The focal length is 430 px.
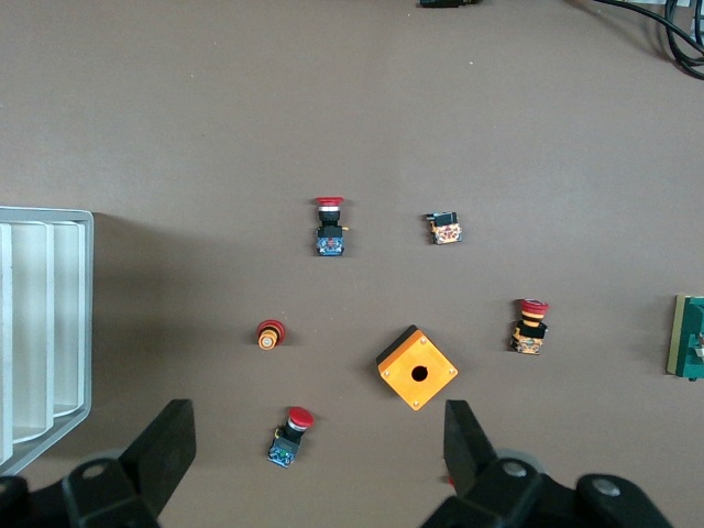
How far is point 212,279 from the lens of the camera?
0.587 metres

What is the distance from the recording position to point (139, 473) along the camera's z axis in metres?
0.115

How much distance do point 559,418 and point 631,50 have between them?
543mm

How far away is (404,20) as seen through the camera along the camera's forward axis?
1.859 feet

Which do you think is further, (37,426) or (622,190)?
(622,190)

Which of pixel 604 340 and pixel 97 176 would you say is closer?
pixel 97 176

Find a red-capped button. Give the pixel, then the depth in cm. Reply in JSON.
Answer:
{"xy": [292, 435], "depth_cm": 59.2}

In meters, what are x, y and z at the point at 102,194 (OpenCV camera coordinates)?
(-0.337, -0.100, 0.565)

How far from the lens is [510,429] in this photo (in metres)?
0.642

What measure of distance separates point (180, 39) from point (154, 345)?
0.413 meters

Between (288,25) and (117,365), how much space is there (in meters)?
0.518

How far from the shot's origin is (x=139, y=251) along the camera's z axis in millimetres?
577

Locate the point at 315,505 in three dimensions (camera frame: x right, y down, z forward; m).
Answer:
(-0.060, 0.355, 0.635)

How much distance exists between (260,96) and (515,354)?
514mm

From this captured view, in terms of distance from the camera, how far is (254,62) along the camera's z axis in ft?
1.836

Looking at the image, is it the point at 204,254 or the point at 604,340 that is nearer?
the point at 204,254

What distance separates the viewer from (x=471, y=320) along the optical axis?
2.031 ft

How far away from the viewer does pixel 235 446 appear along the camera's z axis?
2.021 ft
